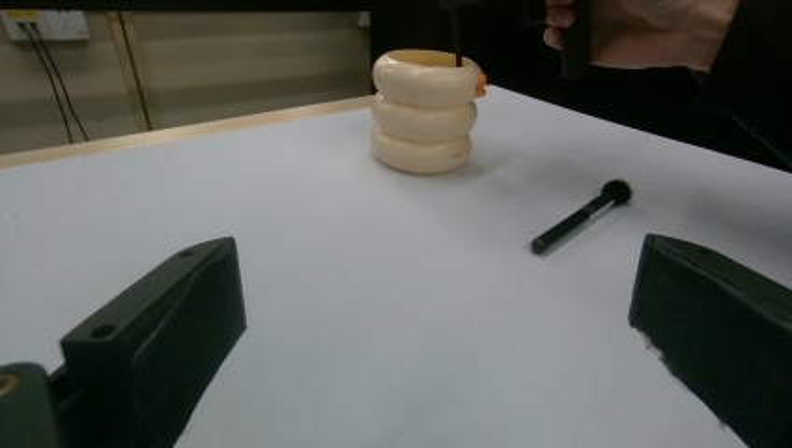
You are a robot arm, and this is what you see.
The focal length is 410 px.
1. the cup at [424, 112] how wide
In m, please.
Maybe 0.098 meters.
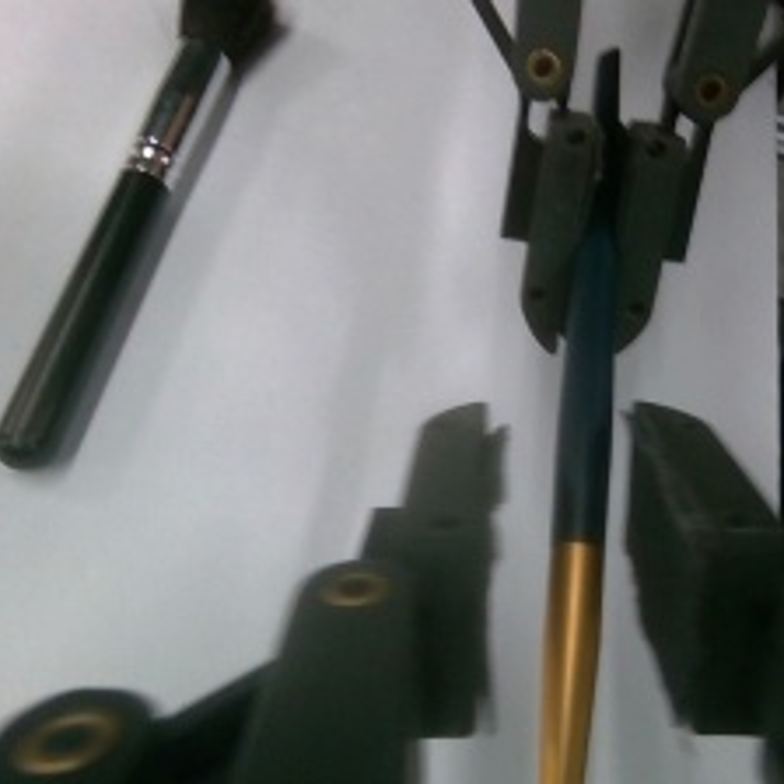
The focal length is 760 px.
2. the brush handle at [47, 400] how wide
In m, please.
Maybe 0.011 meters.
